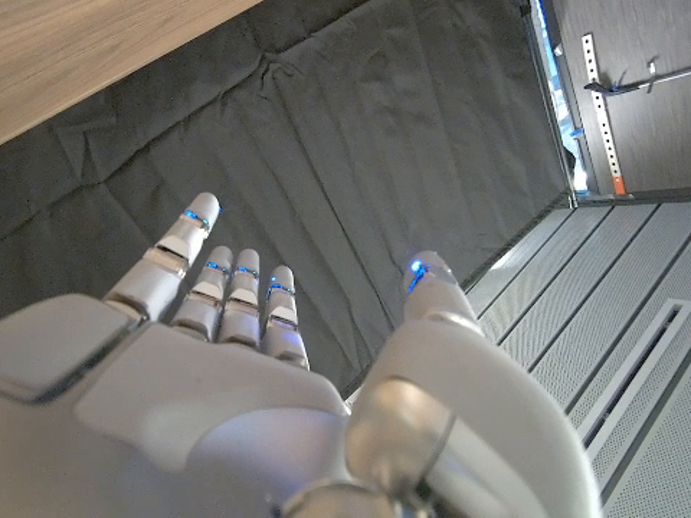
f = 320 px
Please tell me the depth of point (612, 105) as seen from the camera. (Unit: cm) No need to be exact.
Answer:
Maybe 202 centimeters.
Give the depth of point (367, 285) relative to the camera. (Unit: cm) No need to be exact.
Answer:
Around 88 centimeters.
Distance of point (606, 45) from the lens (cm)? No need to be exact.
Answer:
Point (606, 45) sits about 187 centimeters away.
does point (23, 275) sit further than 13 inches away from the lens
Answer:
Yes
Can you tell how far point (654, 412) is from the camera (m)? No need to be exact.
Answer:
Its depth is about 1.27 meters.
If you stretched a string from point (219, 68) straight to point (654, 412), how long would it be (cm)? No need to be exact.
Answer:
approx 168 centimeters
